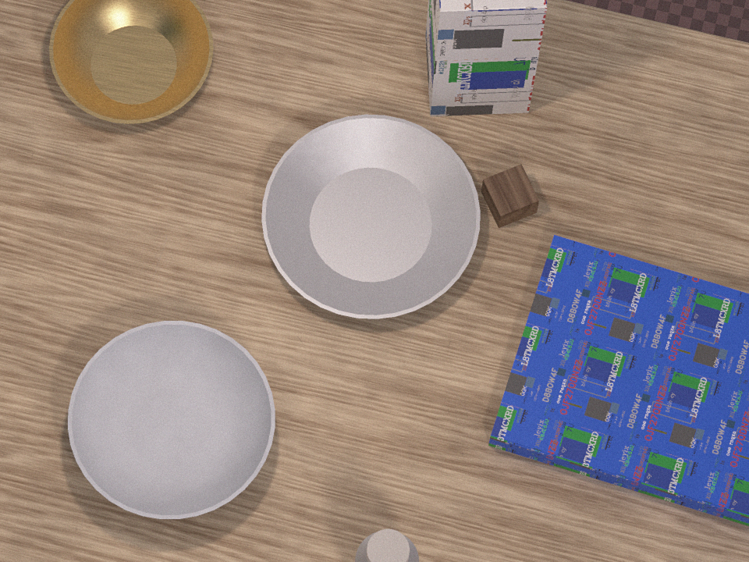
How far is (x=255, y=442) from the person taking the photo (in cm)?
212.5

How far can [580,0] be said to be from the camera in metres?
3.037

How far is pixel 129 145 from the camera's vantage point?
7.293ft

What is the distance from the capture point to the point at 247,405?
7.018 ft

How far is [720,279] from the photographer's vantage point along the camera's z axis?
2195mm

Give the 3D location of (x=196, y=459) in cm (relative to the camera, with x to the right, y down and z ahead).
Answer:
(-13.3, 13.3, 213.5)

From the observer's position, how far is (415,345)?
7.127 feet

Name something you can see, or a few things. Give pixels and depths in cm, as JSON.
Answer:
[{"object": "block", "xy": [509, 196], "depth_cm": 218.6}]

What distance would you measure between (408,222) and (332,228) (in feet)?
0.192

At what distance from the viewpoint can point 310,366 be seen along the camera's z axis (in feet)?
7.104

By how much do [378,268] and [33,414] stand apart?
0.284 meters

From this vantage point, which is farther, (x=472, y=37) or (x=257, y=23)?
(x=257, y=23)

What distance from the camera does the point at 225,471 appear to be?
83.73 inches

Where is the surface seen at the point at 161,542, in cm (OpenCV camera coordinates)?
(-15.7, 19.4, 211.7)

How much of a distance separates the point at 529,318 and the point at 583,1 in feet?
3.099

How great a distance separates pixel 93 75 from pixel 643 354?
0.482 m
